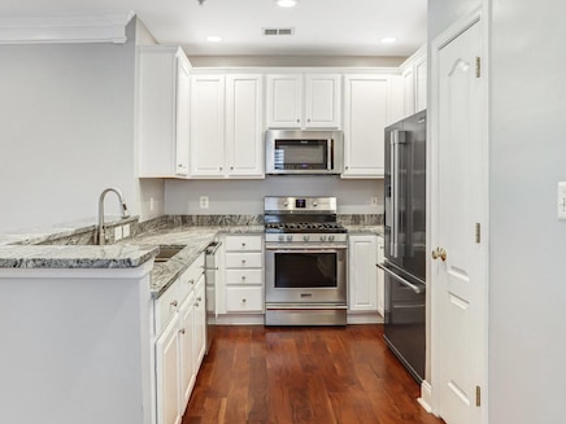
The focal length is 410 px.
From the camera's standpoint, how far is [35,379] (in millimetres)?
1397

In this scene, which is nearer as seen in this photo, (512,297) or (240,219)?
(512,297)

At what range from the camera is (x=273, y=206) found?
4.27m

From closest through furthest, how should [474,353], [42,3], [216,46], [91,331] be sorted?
[91,331]
[474,353]
[42,3]
[216,46]

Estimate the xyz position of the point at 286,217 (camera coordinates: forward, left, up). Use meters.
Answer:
(4.29, -0.03, -0.05)

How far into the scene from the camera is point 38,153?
10.6ft

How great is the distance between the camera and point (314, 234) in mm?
3784

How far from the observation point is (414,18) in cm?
334

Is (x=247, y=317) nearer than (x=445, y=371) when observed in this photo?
No

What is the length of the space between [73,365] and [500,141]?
181 centimetres

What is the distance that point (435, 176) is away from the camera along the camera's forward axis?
2.32 meters

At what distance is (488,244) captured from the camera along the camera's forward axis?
1821mm

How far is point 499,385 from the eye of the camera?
1788 mm

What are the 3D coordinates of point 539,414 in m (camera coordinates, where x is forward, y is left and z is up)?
(1.52, -0.88, -0.69)

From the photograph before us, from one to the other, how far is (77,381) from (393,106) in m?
3.55

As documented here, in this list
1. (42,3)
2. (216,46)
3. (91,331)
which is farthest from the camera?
(216,46)

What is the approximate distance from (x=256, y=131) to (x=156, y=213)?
1257 millimetres

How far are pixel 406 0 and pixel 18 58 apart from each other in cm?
307

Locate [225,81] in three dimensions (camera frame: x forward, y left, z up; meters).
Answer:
(3.93, 0.57, 1.28)

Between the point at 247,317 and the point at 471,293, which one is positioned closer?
the point at 471,293

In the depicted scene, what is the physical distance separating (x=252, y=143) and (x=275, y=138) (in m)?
0.24

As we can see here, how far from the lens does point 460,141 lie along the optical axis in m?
2.05

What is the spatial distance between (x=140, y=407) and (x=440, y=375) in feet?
5.28
